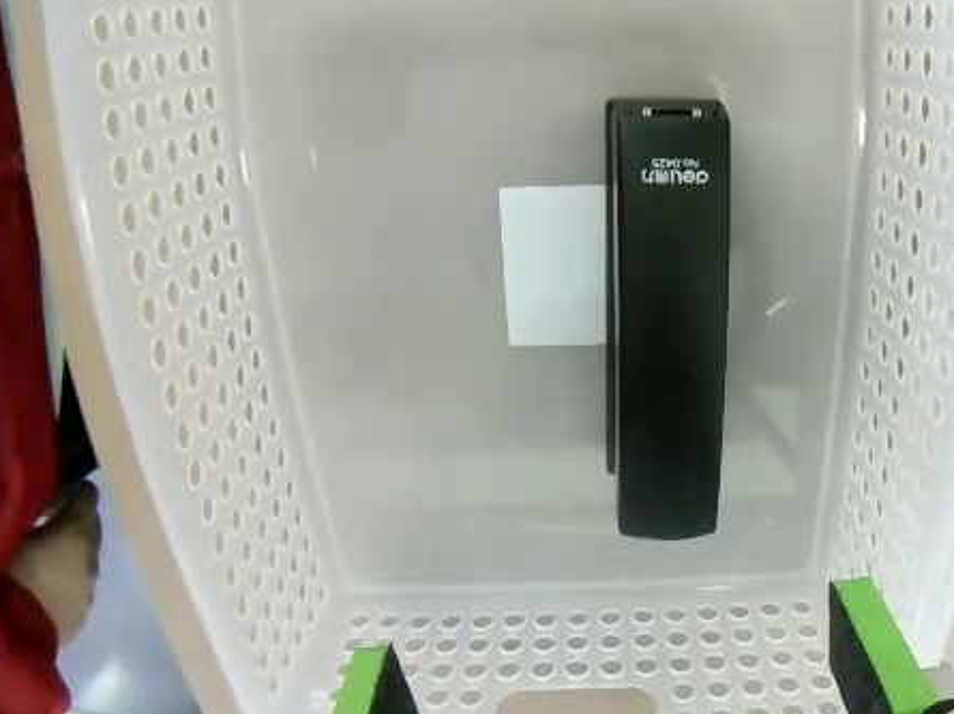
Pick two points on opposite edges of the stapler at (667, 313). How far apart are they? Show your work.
True size ≈ 11.8 cm
Endpoints: (665, 539), (669, 99)
Size in the image = √((669 - 665)² + (539 - 99)²) = 440 px
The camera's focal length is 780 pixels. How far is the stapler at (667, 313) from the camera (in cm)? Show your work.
Depth = focal length · true size / size in the image = 780 · 11.8 / 440 = 20.9 cm
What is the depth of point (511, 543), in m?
0.28
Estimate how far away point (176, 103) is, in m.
0.18
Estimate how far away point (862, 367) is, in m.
0.24
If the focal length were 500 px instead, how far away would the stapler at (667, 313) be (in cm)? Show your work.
Depth = focal length · true size / size in the image = 500 · 11.8 / 440 = 13.4 cm
